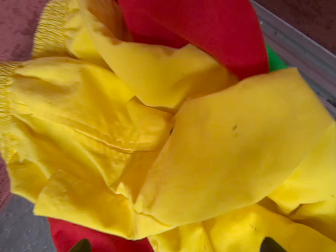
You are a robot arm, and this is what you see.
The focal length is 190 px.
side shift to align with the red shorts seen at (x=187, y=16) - 0.01 m to the right
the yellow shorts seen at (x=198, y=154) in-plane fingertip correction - 0.02 m to the right / 0.02 m up
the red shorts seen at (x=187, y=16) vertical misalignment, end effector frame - 0.10 m up
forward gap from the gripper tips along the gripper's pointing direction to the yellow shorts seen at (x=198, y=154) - 0.05 m
